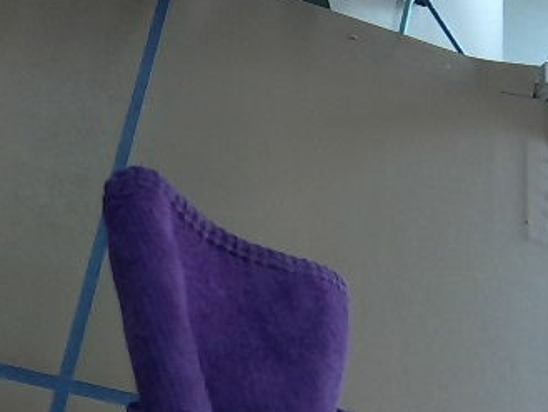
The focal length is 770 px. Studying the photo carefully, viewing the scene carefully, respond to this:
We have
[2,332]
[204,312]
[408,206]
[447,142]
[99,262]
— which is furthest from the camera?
[447,142]

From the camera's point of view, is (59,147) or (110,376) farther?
(59,147)

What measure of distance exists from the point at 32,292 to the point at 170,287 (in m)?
0.403

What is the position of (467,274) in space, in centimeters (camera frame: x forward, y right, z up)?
(66.6, 16.3, -5.8)

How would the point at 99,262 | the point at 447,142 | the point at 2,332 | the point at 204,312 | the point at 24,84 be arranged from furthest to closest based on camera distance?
1. the point at 447,142
2. the point at 24,84
3. the point at 99,262
4. the point at 2,332
5. the point at 204,312

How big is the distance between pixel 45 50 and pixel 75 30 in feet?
0.108

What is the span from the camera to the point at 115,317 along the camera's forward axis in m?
0.545

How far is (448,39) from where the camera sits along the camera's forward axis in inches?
35.21

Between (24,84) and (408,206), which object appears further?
(408,206)

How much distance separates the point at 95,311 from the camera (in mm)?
542

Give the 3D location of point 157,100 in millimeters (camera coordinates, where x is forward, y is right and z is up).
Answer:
(631, -96, 86)

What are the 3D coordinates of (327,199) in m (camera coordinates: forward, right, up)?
(0.649, 0.044, 0.005)

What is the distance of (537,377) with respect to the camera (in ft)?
2.120

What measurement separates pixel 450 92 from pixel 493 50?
200mm

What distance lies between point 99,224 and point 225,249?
1.361ft

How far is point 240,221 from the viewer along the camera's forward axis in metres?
0.612

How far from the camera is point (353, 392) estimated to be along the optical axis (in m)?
0.585

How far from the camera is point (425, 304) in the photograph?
2.097 ft

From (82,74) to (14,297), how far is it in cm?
19.6

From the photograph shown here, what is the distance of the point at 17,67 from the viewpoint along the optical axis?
599 millimetres

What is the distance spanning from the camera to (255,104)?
664 millimetres

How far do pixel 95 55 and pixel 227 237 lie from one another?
492mm

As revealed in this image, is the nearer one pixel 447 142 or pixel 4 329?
pixel 4 329
